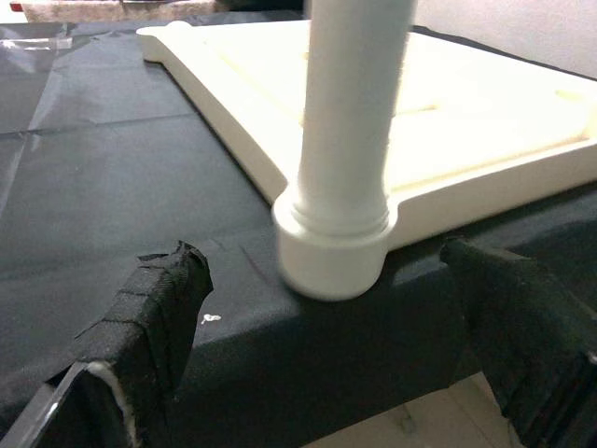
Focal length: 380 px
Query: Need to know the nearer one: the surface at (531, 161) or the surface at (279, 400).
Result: surface at (279, 400)
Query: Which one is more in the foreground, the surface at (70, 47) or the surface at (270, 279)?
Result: surface at (270, 279)
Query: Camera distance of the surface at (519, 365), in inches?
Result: 2.8
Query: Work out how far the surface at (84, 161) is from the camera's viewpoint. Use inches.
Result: 10.5
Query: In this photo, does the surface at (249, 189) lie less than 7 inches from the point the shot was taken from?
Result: no
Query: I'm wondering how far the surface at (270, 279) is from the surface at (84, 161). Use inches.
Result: 7.2
